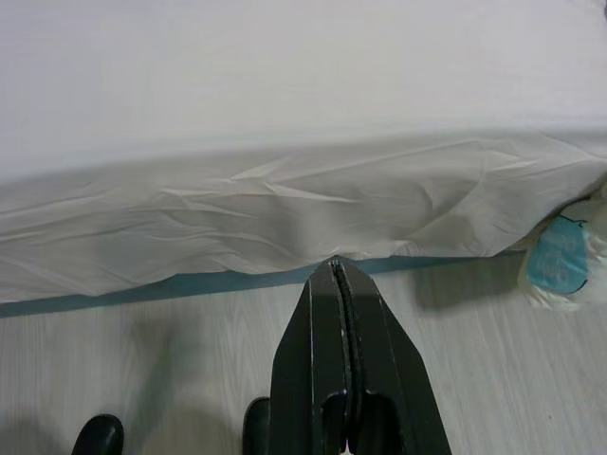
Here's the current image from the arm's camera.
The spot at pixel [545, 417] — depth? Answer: Estimated at 68.6 cm.
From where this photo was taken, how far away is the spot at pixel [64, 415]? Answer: 62.5 cm, roughly.
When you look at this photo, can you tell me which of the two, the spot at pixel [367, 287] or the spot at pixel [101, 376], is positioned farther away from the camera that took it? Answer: The spot at pixel [101, 376] is farther.
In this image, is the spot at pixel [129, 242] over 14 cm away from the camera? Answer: Yep
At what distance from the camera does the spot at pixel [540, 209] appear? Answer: Depth: 39.5 cm.
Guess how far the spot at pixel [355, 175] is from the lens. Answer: Somewhere near 30.6 cm.
